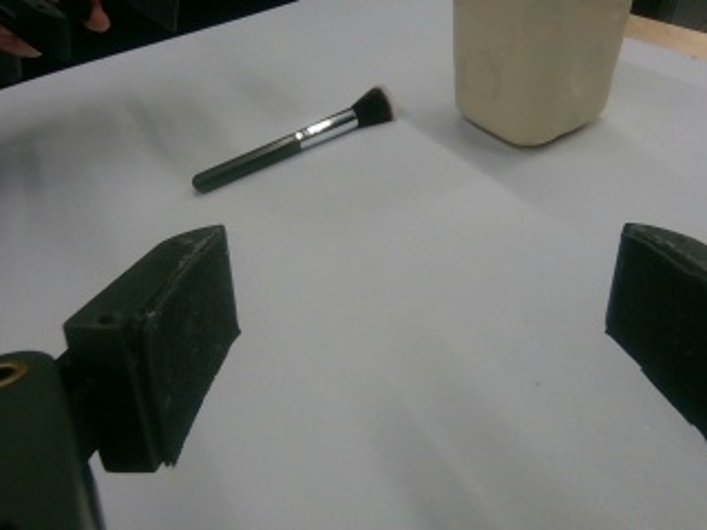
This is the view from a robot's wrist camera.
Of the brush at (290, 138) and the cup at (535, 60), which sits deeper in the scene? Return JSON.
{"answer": "brush"}
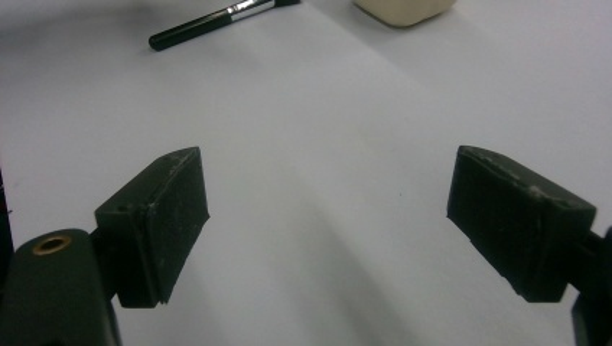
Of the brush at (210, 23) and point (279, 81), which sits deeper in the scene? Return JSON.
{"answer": "brush at (210, 23)"}
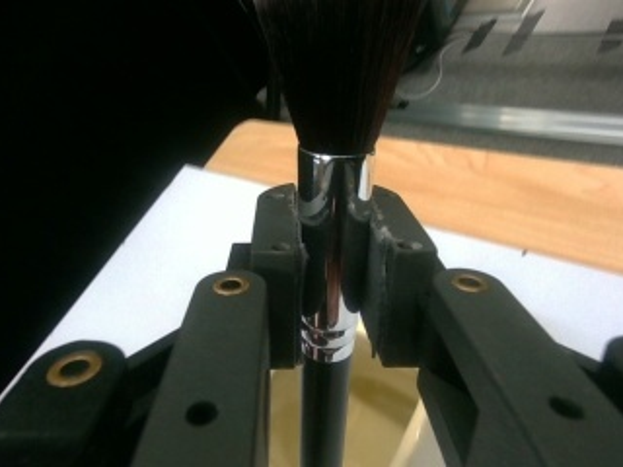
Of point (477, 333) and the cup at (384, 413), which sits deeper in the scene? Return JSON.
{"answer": "cup at (384, 413)"}
